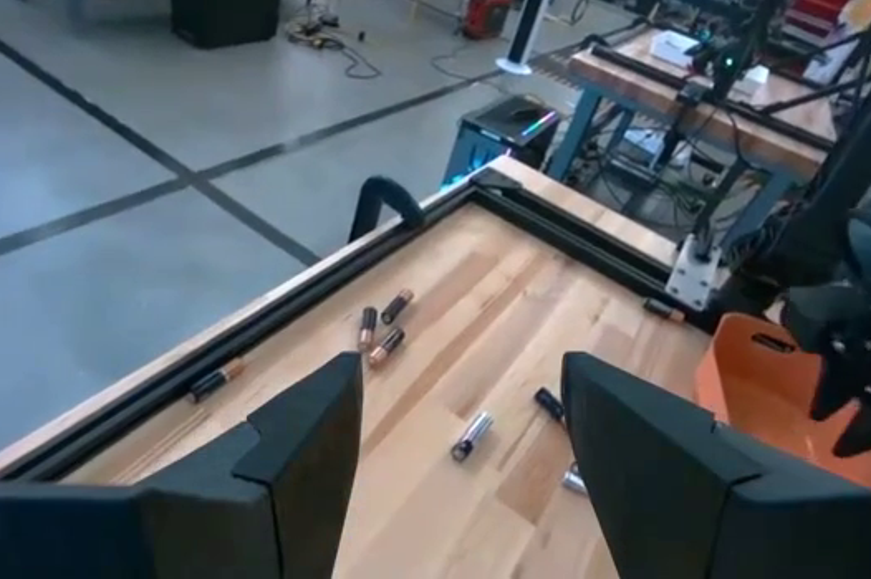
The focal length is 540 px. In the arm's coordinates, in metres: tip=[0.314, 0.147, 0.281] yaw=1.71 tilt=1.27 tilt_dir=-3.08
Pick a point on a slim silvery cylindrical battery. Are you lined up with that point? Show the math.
Slim silvery cylindrical battery: at (464, 445)
Going straight down, the gripper lands: below the image
Error right in the image ≈ 0.085 m
Error up in the image ≈ 0.190 m
Image right, in the arm's axes = (cos(yaw), sin(yaw)) = (cos(1.71), sin(1.71)) = (-0.139, 0.990)
Image up, in the arm's axes = (-sin(yaw), cos(yaw)) = (-0.990, -0.139)
Move = error right × image right + error up × image up = 0.085 × (-0.139, 0.990) + 0.190 × (-0.990, -0.139) = (-0.200, 0.058) m
Goal = tip + move = (0.314, 0.147) + (-0.200, 0.058) = (0.114, 0.205) m
Length of the move = √((-0.200)² + 0.058²) = 0.208 m
Lined up (within 0.02 m)? 0.208 ≥ 0.02, so no
